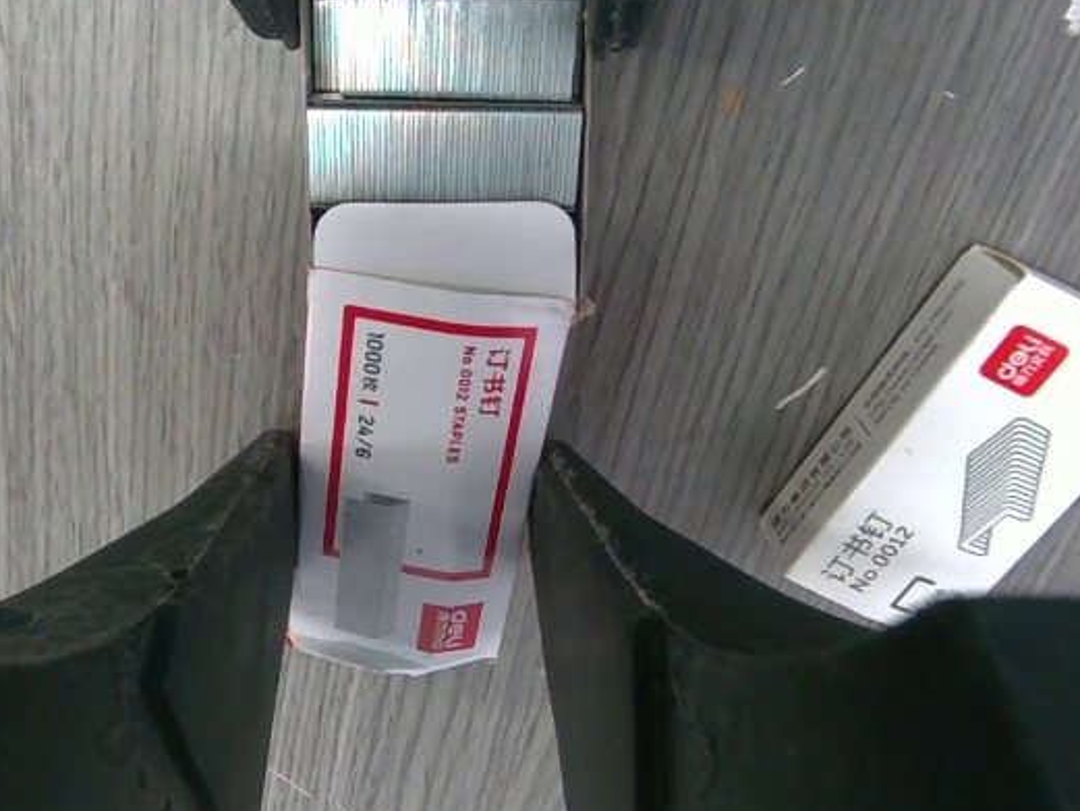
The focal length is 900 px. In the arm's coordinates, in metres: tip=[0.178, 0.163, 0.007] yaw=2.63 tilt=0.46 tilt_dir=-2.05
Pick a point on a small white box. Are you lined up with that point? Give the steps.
Small white box: pixel (1022, 380)
Where the gripper would land: (410, 460)
Error right in the image ≈ 0.085 m
Error up in the image ≈ 0.025 m
Image right, in the arm's axes = (cos(yaw), sin(yaw)) = (cos(2.63), sin(2.63)) = (-0.872, 0.490)
Image up, in the arm's axes = (-sin(yaw), cos(yaw)) = (-0.490, -0.872)
Move = error right × image right + error up × image up = 0.085 × (-0.872, 0.490) + 0.025 × (-0.490, -0.872) = (-0.086, 0.020) m
New position = tip + move = (0.178, 0.163) + (-0.086, 0.020) = (0.092, 0.183) m
Distance to move = √((-0.086)² + 0.020²) = 0.088 m
Lined up (within 0.02 m)? 0.088 ≥ 0.02, so no
